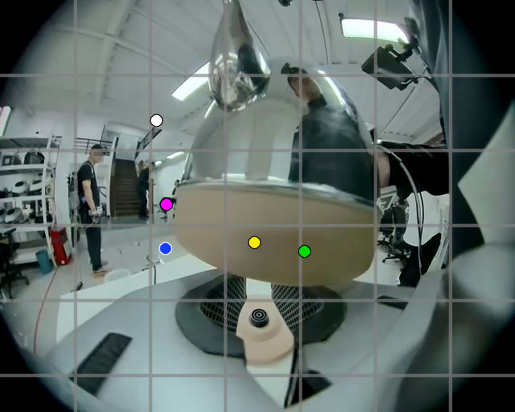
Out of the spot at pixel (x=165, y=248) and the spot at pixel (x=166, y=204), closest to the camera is the spot at pixel (x=165, y=248).
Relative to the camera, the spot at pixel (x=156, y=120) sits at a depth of 77.9 in.
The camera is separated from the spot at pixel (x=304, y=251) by 3.4 in.
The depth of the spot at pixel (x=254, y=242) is 3.4 in.
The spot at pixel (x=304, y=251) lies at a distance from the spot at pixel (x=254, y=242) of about 1.5 in.
